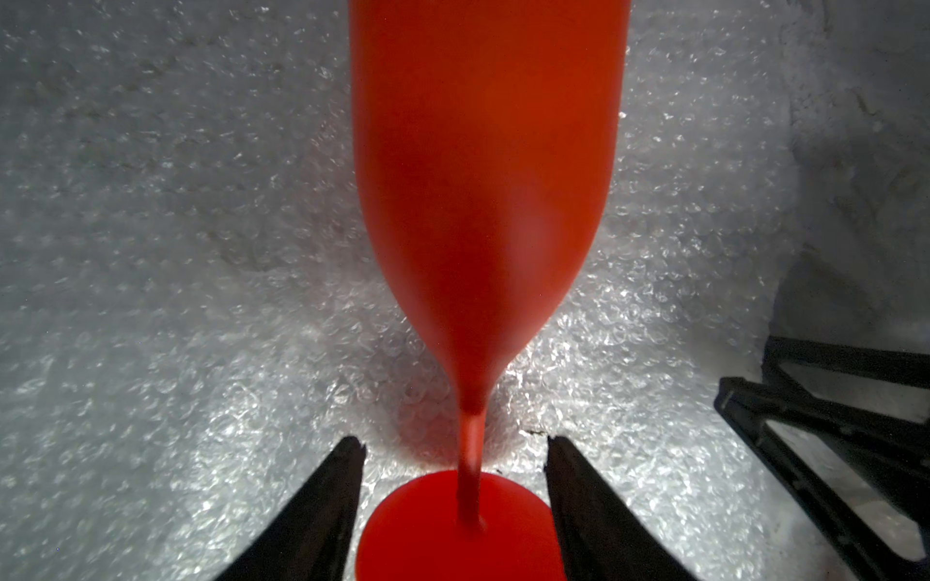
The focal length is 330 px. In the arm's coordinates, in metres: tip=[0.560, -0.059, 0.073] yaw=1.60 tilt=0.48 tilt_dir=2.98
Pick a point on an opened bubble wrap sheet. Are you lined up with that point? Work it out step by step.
Opened bubble wrap sheet: at (150, 251)
Going straight down, the gripper lands at: (459, 459)
Offset right in the image ≈ -0.124 m
Offset up in the image ≈ 0.062 m
Image right, in the arm's axes = (cos(yaw), sin(yaw)) = (cos(1.60), sin(1.60)) = (-0.029, 1.000)
Image up, in the arm's axes = (-sin(yaw), cos(yaw)) = (-1.000, -0.029)
Move = offset right × image right + offset up × image up = -0.124 × (-0.029, 1.000) + 0.062 × (-1.000, -0.029) = (-0.058, -0.126) m
Goal = tip + move = (0.560, -0.059) + (-0.058, -0.126) = (0.502, -0.185) m
Length of the move = √((-0.058)² + (-0.126)²) = 0.139 m
Lined up (within 0.02 m)? 0.139 ≥ 0.02, so no
